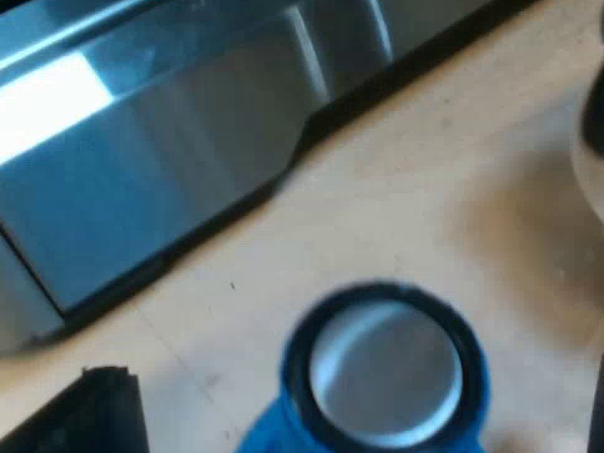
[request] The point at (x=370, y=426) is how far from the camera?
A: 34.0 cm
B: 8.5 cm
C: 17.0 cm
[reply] B
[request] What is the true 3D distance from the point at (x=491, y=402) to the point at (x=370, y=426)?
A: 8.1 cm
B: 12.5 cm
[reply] A
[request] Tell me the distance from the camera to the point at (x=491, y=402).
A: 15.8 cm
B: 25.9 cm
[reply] A
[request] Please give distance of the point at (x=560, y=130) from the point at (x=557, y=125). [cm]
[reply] 0.2 cm
